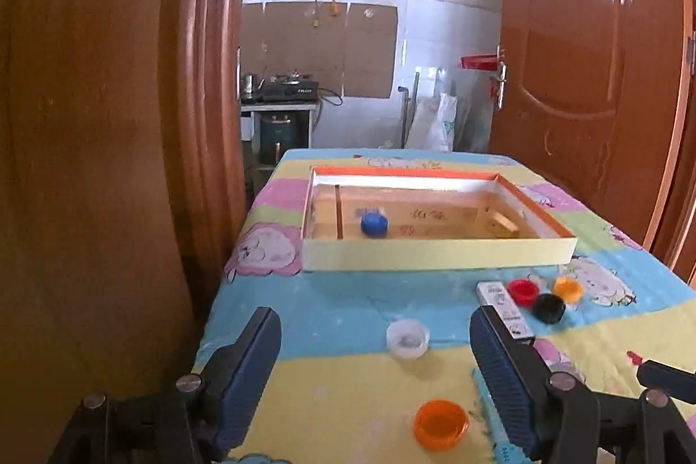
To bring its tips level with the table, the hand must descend 9.4 centimeters.
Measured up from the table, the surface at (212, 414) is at 11.0 centimeters.
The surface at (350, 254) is 1.7 centimeters above the table.
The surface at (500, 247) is 2.3 centimeters above the table.
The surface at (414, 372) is 0.0 centimeters above the table.
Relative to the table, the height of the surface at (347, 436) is 0.0 centimeters.
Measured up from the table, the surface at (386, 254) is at 1.7 centimeters.
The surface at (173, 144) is 11.3 centimeters above the table.
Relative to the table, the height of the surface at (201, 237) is 1.6 centimeters.
